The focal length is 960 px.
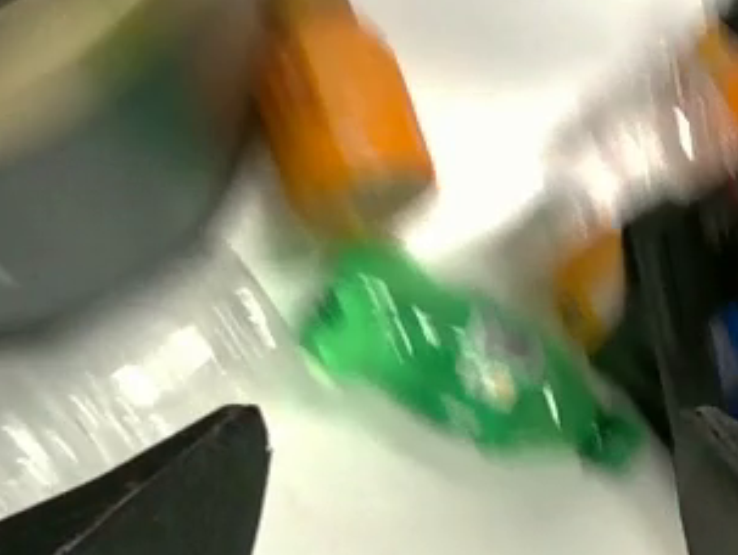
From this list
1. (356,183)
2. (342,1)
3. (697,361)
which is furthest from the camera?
(342,1)

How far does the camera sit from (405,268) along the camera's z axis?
426 millimetres

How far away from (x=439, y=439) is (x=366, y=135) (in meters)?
0.147

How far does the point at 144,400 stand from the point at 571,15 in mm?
286

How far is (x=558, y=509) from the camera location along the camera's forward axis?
0.447 metres

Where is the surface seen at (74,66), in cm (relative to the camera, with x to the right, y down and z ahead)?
(-5.7, -4.1, 19.7)

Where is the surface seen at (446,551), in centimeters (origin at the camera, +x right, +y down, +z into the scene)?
(3.6, 12.7, 43.6)

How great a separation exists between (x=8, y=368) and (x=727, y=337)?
296 millimetres

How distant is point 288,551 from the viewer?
0.427m

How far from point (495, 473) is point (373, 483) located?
5.8 cm

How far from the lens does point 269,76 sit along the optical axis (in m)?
0.424

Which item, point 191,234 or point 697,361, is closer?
point 697,361

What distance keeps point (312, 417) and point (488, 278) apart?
0.351ft

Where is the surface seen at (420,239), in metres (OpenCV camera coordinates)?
(0.025, -0.018, 0.461)

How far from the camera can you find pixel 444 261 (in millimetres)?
461

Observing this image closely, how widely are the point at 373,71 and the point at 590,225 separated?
12.2 centimetres

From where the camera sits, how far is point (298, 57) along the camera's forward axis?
417 millimetres

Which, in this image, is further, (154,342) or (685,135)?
(685,135)

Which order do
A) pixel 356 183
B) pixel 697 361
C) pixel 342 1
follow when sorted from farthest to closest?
pixel 342 1 → pixel 356 183 → pixel 697 361

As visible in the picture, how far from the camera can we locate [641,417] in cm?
42.5

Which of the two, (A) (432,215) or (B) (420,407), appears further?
(A) (432,215)

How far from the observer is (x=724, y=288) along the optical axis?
0.992 ft

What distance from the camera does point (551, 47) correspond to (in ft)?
1.608
